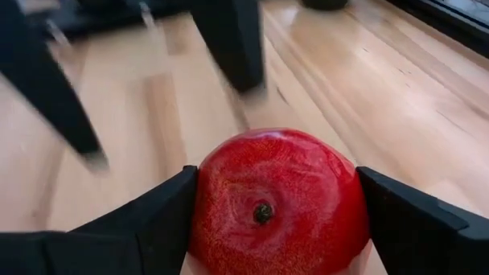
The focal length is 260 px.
how much to nudge the hand left or right for the round red fruit located at (273, 199)
=> 0.2 inches to the left
Give the depth of the round red fruit located at (273, 199) relative to the camera.
=> about 3.0 inches
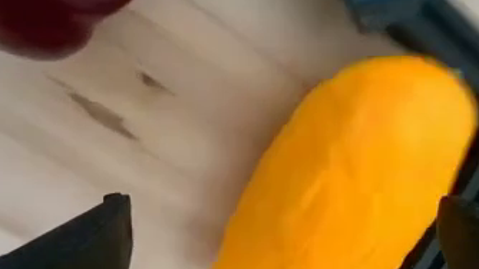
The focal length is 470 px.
how much to nudge the hand left or right for the yellow-orange fruit
=> 0.8 inches to the right
Give the depth of the yellow-orange fruit relative to the camera.
=> about 5.6 inches
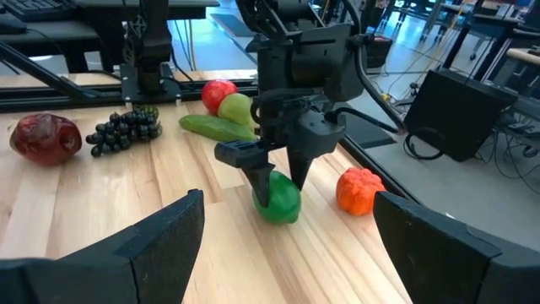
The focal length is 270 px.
how much to nudge the hand left or right for the orange-red fruit
=> 5.0 inches to the right
Give the depth of the orange-red fruit relative to the camera.
=> about 16.9 inches
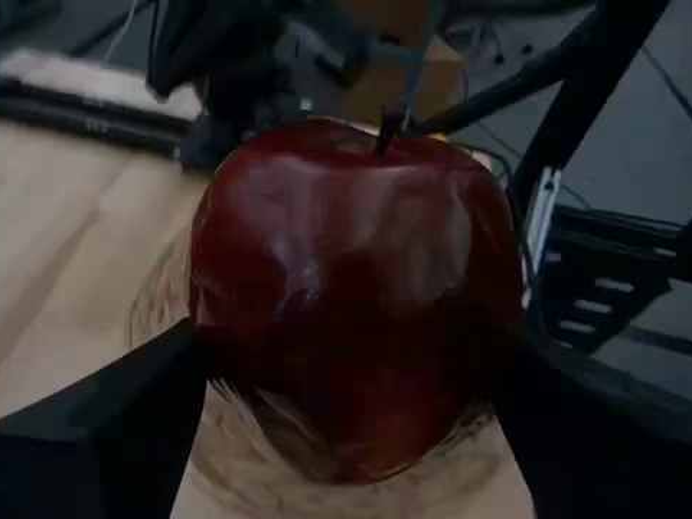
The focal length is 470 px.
Give the depth of the apple located at (353, 294) relative to the camera.
=> about 3.1 inches
